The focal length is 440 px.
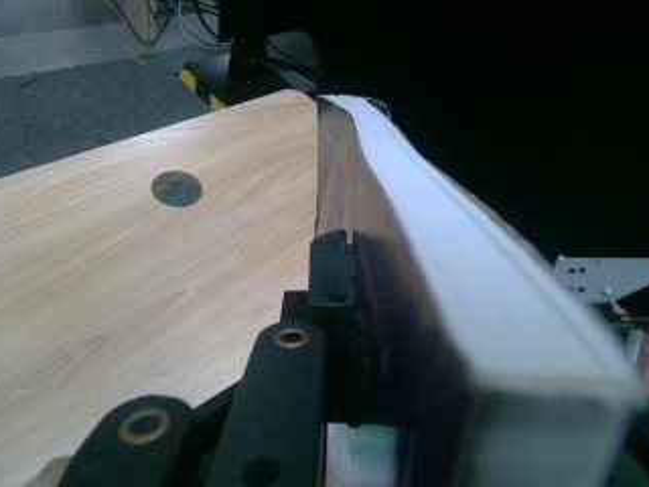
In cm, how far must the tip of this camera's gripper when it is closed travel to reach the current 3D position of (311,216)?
36.6

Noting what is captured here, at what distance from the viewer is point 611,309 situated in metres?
0.34

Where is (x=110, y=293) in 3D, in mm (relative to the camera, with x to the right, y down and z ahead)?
(-176, 41, 358)

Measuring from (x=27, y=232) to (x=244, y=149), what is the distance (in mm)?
235

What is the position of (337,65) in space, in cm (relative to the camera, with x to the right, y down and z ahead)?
(4.5, -62.6, 154.8)

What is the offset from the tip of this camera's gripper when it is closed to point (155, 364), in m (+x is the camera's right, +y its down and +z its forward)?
(-0.139, 0.085, 0.222)

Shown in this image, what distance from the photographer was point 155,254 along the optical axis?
392 millimetres

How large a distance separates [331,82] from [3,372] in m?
1.48

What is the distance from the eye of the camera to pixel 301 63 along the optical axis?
1683mm

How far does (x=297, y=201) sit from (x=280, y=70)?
1355 millimetres

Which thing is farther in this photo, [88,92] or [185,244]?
[88,92]

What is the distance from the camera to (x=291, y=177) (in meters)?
0.50

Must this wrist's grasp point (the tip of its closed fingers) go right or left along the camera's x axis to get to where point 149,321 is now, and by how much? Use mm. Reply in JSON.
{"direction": "left", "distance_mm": 151}

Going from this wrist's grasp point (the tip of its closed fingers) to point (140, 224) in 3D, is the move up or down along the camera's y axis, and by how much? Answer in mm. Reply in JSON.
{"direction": "up", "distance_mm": 25}

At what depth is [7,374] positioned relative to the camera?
30.2 centimetres

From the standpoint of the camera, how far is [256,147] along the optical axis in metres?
0.52

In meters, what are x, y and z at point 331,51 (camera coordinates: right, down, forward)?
(0.024, -0.678, 1.551)

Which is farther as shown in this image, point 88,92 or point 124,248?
point 88,92

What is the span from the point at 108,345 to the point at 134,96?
4.206ft

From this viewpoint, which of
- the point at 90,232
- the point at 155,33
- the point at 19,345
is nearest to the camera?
the point at 19,345

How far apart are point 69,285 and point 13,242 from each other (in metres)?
0.06

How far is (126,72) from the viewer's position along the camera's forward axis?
1.46 metres

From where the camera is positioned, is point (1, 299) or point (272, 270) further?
point (272, 270)

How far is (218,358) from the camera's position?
1.158 feet

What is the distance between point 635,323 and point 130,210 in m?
0.44

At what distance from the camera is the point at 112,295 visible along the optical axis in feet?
1.17

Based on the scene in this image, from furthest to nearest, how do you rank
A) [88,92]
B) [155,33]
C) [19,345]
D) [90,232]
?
[155,33] > [88,92] > [90,232] > [19,345]
